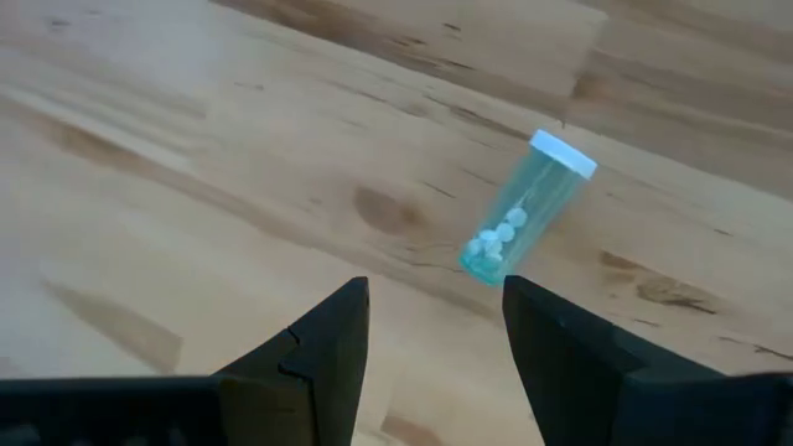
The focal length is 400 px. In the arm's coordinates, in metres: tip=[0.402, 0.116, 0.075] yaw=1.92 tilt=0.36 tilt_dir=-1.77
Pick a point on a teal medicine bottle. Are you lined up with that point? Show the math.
Teal medicine bottle: pixel (523, 213)
Going straight down, the gripper lands at: (478, 238)
Error right in the picture ≈ 0.019 m
Error up in the picture ≈ 0.011 m
Picture right, in the arm's axes = (cos(yaw), sin(yaw)) = (cos(1.92), sin(1.92)) = (-0.342, 0.940)
Picture up, in the arm's axes = (-sin(yaw), cos(yaw)) = (-0.940, -0.342)
Move = error right × picture right + error up × picture up = 0.019 × (-0.342, 0.940) + 0.011 × (-0.940, -0.342) = (-0.017, 0.014) m
Target = tip + move = (0.402, 0.116) + (-0.017, 0.014) = (0.385, 0.130) m
Distance to move = √((-0.017)² + 0.014²) = 0.022 m
Lined up (within 0.02 m)? 0.022 ≥ 0.02, so no
